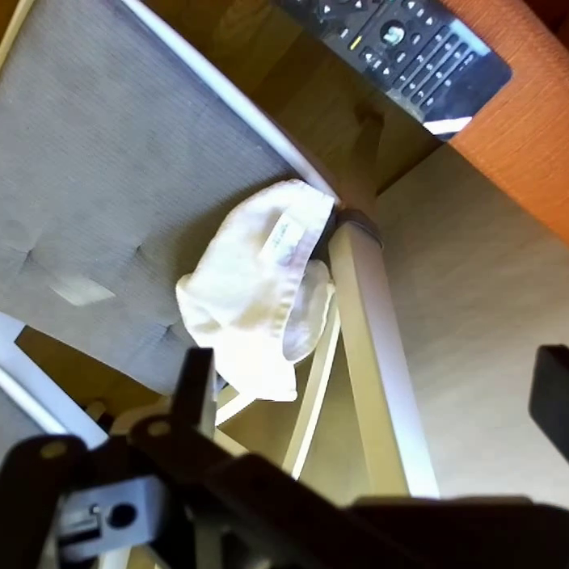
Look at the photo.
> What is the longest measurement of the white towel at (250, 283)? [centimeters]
About 22.9 cm, I think.
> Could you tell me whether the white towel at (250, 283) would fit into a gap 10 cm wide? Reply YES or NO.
NO
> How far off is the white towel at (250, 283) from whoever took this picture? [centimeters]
The white towel at (250, 283) sits about 60.6 cm away.
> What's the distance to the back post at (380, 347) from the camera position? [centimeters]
Looks like 49.7 cm.
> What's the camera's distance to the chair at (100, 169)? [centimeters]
Roughly 63.4 cm from the viewpoint.
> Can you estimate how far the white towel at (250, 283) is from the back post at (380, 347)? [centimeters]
Best guess: 16.5 cm.
